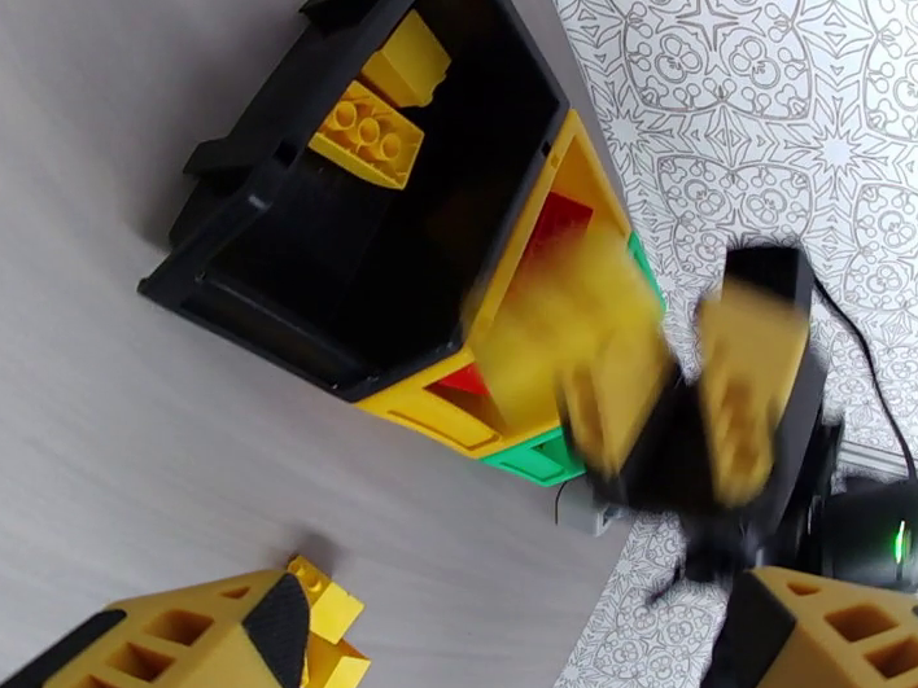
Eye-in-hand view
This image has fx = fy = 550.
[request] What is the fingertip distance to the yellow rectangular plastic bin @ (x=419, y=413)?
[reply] 193 mm
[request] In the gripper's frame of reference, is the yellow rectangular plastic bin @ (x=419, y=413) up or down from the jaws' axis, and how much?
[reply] down 71 mm
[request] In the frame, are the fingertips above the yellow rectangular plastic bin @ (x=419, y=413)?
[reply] no
